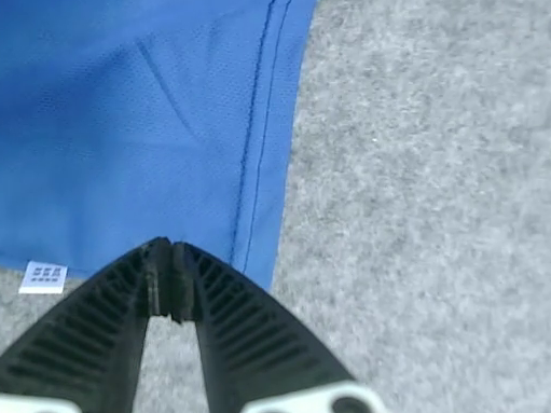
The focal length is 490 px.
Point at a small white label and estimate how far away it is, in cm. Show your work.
Pixel: (42, 278)
Edge pixels: (23, 277), (64, 282)
Size in pixels = √((64 − 23)² + (282 − 277)²) = 41 px
Real size ≈ 1.5 cm
Distance = focal length × real size ÷ size in pixels = 490 × 1.5 ÷ 41 = 17.9 cm
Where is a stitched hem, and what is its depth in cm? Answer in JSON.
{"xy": [255, 168], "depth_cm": 18.2}
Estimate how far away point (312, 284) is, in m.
0.190
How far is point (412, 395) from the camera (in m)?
0.197
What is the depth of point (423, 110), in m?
0.179
